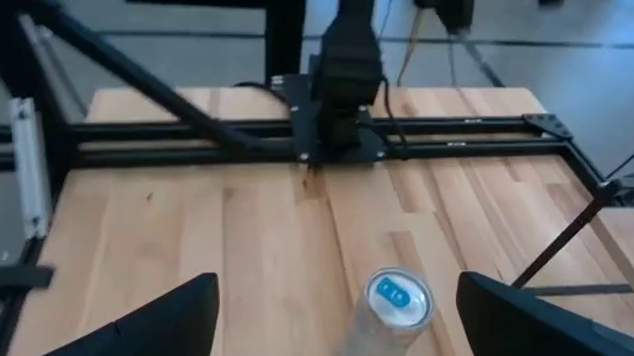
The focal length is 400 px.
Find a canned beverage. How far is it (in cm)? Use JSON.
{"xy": [395, 307], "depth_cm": 28.0}
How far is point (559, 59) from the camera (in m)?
2.712
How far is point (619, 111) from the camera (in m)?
2.362
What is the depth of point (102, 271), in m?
0.426
